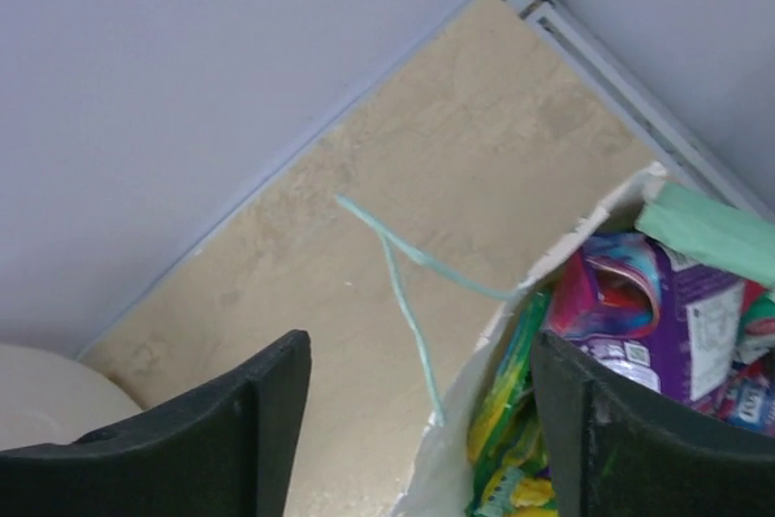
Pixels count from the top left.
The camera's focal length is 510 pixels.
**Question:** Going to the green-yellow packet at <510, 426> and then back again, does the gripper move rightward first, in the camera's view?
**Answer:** yes

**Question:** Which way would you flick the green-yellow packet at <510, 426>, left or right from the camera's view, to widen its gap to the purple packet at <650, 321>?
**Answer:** left

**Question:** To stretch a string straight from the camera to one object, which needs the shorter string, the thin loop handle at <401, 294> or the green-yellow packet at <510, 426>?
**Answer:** the green-yellow packet

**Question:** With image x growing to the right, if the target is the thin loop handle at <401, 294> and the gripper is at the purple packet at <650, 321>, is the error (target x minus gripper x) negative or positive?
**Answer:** negative

